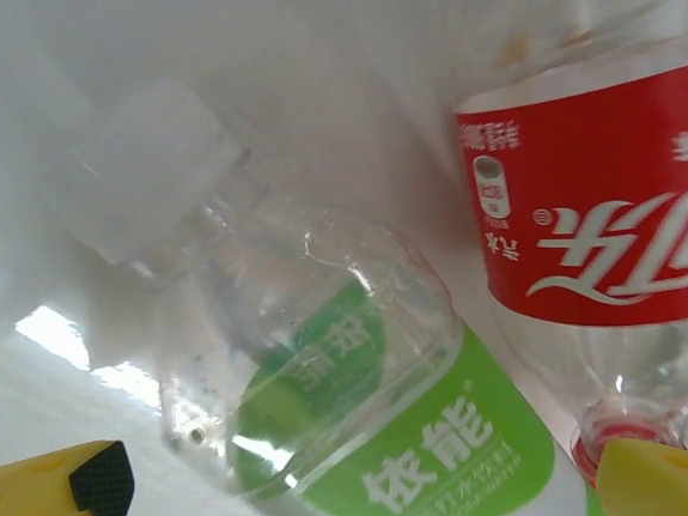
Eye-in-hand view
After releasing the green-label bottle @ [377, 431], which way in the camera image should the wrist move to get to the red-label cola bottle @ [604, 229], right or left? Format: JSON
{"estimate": "right"}

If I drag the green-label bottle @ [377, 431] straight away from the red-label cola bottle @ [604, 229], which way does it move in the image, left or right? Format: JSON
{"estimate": "left"}

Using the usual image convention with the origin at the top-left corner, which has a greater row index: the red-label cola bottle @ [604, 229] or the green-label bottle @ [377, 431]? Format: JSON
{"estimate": "the green-label bottle"}

